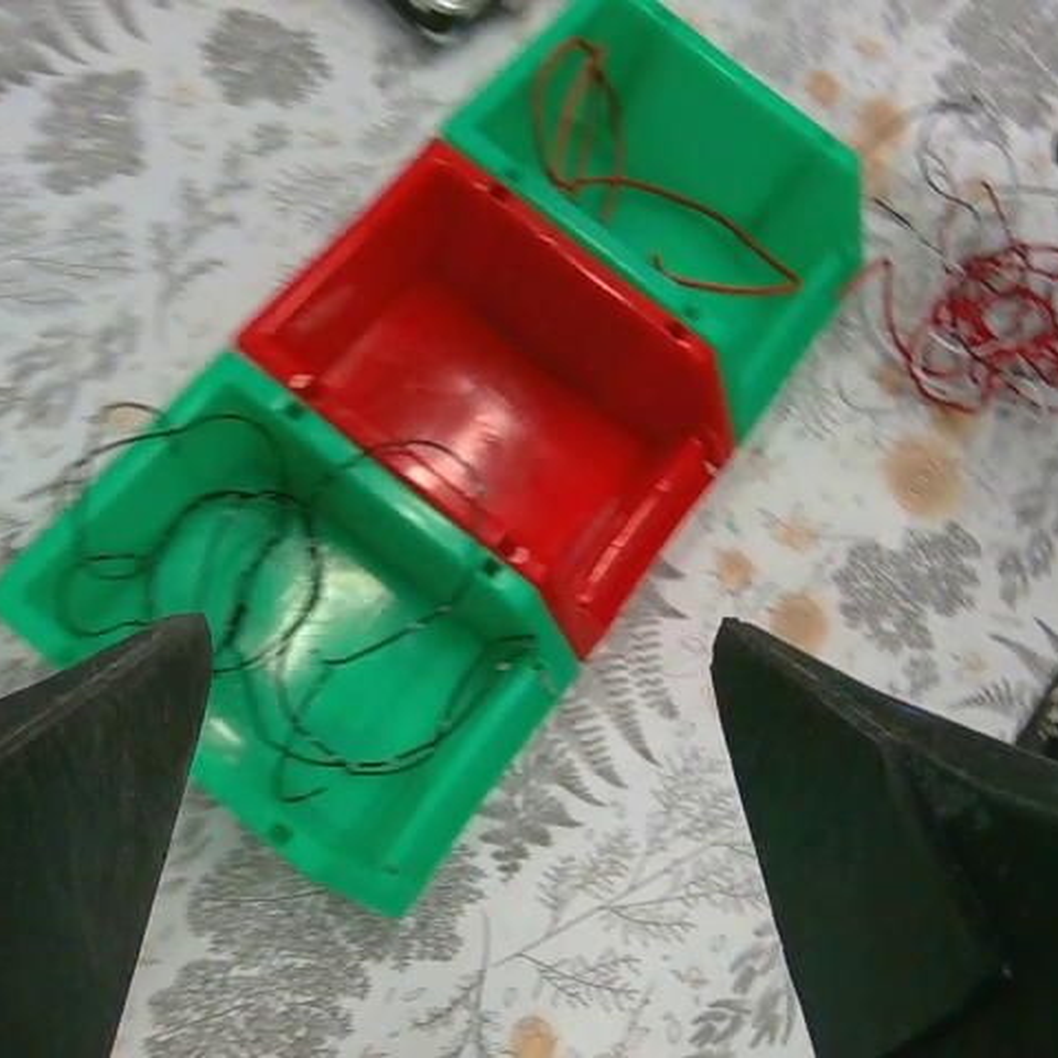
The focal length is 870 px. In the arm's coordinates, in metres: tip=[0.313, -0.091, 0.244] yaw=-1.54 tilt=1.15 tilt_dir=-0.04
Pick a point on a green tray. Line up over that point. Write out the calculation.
Green tray: pixel (710, 133)
Where the gripper would land: (386, 716)
Gap right in the image ≈ 0.139 m
Gap up in the image ≈ 0.262 m
Image right, in the arm's axes = (cos(yaw), sin(yaw)) = (cos(-1.54), sin(-1.54)) = (0.031, -1.000)
Image up, in the arm's axes = (-sin(yaw), cos(yaw)) = (1.000, 0.031)
Move = gap right * image right + gap up * image up = 0.139 * (0.031, -1.000) + 0.262 * (1.000, 0.031) = (0.266, -0.131) m
Goal = tip + move = (0.313, -0.091) + (0.266, -0.131) = (0.579, -0.222) m
Distance to move = sqrt(0.266^2 + (-0.131)^2) = 0.297 m
Lined up to begin with (within 0.02 m)? 0.297 >= 0.02, so no
